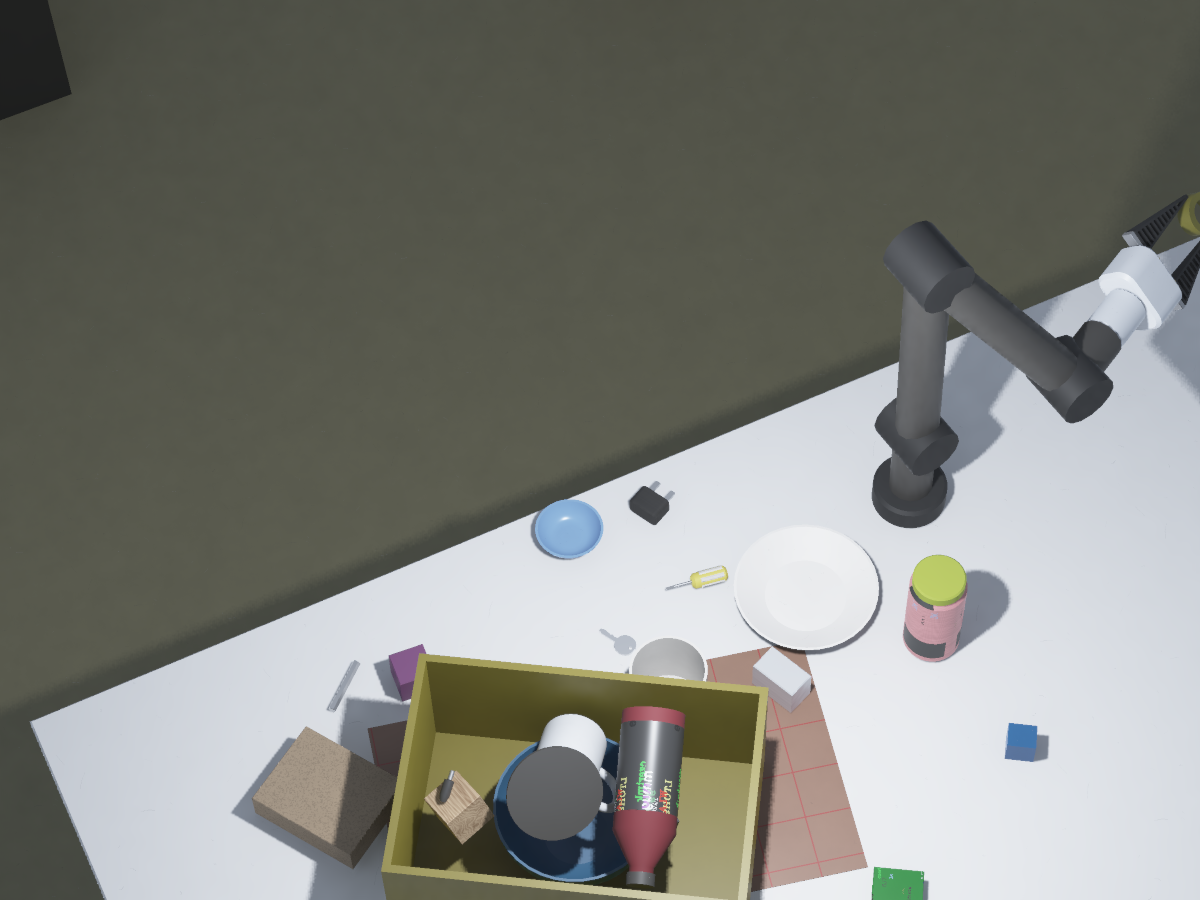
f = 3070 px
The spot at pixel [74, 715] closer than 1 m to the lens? No.
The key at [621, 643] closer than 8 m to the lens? Yes.
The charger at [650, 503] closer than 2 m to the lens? No.
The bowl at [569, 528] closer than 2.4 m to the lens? No.
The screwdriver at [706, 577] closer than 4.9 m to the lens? Yes.
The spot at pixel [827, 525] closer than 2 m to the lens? No.
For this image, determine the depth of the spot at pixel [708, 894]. Maybe 3.35 m.
